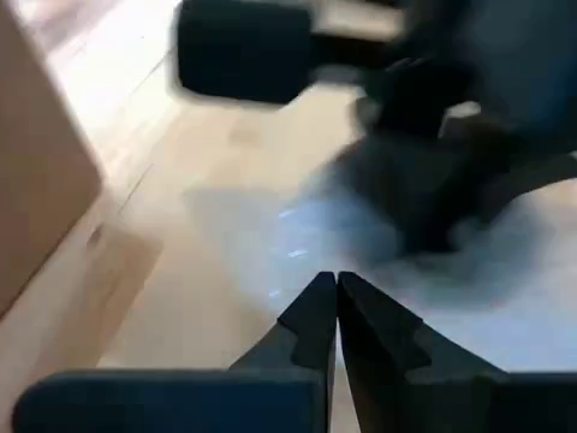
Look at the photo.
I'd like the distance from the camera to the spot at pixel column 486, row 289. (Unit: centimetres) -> I'd estimate 25.0cm.
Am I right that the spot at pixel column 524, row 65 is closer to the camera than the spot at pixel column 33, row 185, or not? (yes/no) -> Yes.
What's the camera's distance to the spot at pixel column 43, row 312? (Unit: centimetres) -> I'd say 22.1cm.
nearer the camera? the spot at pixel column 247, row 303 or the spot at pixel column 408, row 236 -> Closer: the spot at pixel column 408, row 236
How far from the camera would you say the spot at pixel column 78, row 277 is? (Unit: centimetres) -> I'd say 23.4cm.
